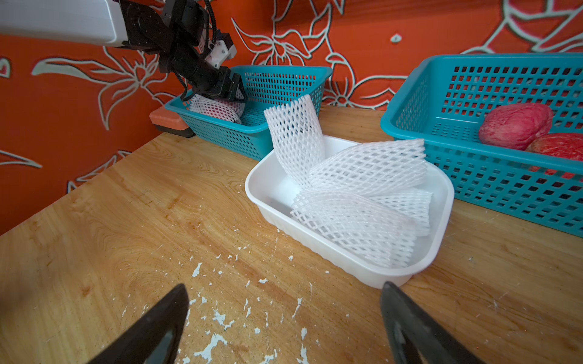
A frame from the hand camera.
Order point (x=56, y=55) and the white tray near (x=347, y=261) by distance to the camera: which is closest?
The white tray near (x=347, y=261).
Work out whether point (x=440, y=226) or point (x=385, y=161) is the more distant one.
Point (x=385, y=161).
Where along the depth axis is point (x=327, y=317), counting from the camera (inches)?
Roughly 8.7 inches.
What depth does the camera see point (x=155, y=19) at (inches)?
Roughly 13.7 inches.
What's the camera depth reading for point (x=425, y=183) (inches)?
Roughly 10.0 inches.
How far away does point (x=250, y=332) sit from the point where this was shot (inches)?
Roughly 8.9 inches.
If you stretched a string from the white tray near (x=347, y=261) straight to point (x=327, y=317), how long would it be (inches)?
Roughly 2.5 inches.
